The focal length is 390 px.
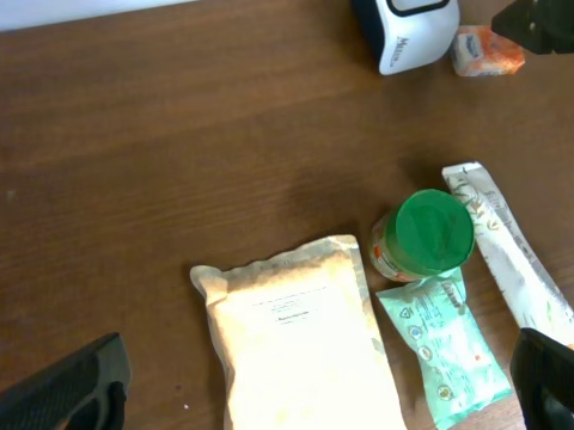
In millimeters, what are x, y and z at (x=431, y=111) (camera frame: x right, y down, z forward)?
(160, -114, 416)

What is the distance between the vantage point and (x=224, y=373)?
1.090 ft

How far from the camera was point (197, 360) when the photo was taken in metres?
0.335

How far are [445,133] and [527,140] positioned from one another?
0.329ft

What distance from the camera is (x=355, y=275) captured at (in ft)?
1.138

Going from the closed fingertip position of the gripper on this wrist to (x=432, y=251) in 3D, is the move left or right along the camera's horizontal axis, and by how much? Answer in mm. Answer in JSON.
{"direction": "right", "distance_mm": 103}

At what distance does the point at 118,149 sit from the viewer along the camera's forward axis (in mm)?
381

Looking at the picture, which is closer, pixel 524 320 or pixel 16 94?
pixel 524 320

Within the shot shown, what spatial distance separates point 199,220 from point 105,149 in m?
0.112

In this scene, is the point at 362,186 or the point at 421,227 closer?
the point at 421,227

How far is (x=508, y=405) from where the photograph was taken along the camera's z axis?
0.338m

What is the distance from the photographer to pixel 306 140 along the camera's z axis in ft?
1.300

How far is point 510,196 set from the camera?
0.395 m

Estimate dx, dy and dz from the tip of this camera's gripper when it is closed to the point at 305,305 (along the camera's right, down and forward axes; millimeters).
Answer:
(9, 43, 235)

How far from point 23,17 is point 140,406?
385mm

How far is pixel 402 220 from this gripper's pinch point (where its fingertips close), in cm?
21.5

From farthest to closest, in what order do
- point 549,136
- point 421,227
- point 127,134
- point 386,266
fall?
1. point 549,136
2. point 127,134
3. point 386,266
4. point 421,227

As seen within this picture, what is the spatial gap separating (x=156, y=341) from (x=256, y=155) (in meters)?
0.190

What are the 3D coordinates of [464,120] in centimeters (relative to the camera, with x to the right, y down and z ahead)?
(19.8, -10.6, 41.6)

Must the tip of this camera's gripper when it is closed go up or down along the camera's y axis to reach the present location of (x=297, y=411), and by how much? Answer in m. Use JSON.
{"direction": "down", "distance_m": 0.125}

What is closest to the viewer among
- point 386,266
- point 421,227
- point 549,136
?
point 421,227

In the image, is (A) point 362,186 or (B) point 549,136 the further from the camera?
(B) point 549,136

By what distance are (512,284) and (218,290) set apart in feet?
0.858

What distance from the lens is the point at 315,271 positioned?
340 mm

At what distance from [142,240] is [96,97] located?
0.153m

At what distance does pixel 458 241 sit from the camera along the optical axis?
0.954 feet

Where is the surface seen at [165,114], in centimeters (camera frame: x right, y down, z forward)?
(-11.8, -9.9, 39.4)
